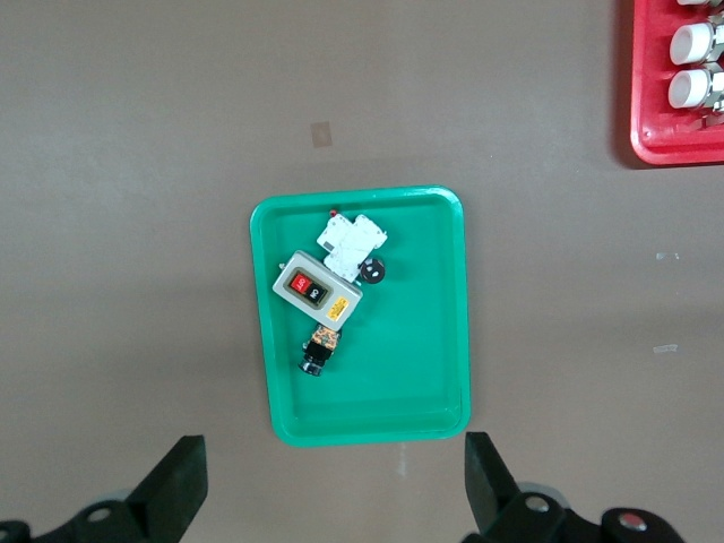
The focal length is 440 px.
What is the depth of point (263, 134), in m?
0.550
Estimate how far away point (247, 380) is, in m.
0.604
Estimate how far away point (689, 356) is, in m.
0.589
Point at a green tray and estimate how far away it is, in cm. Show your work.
Location: (393, 384)
Endpoints: (354, 191), (372, 441)
Apparent size = √((372 − 354)² + (441 − 191)²) = 251 px
Actual size ≈ 32.9 cm
Depth = focal length × actual size / apparent size = 440 × 32.9 / 251 = 57.7 cm
